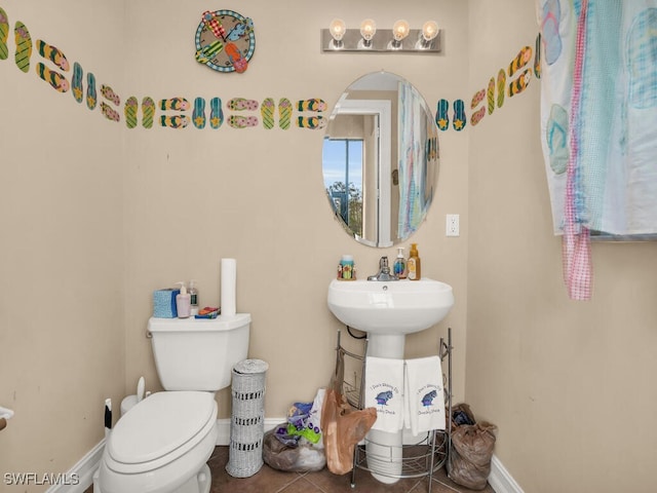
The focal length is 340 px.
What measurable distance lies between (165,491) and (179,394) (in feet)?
1.26

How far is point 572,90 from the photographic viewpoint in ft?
3.03

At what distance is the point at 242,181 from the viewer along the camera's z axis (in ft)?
5.86

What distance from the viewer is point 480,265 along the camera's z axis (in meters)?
1.67

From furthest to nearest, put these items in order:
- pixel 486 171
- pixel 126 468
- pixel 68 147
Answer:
pixel 486 171 > pixel 68 147 > pixel 126 468

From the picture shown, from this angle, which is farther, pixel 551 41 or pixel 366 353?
pixel 366 353

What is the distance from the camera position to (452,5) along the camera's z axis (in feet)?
5.89

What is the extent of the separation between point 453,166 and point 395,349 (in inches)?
39.6

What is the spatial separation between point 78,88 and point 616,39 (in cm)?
185

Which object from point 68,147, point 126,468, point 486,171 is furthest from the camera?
point 486,171

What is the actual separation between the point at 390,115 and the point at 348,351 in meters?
1.26

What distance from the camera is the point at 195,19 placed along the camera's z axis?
176 cm

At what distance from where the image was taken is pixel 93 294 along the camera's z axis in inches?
59.9

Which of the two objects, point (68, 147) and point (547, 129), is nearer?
point (547, 129)

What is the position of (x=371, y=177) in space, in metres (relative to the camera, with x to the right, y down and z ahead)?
(0.22, -0.37, 1.80)

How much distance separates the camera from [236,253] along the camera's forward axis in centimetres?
179

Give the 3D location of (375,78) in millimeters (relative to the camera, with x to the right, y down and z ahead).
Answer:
(244, -878, 1785)

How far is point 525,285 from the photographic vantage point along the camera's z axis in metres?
1.31

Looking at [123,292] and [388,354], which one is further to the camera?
[123,292]

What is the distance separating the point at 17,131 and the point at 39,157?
10cm

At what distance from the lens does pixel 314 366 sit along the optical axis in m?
1.81

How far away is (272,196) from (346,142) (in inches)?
18.9

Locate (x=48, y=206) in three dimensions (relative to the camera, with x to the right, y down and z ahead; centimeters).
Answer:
(-103, -15, 126)
